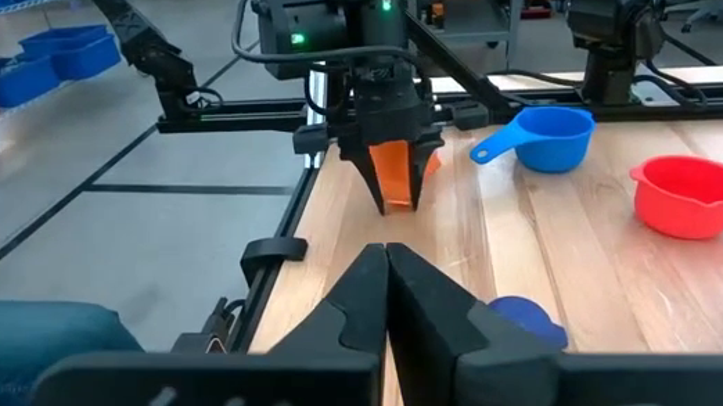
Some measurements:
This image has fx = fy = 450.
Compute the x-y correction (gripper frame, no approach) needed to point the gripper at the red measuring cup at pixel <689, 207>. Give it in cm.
The gripper should go 26.7 cm right and 8.5 cm down.
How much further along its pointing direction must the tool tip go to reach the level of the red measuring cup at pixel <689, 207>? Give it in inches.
Around 9.0 in forward.
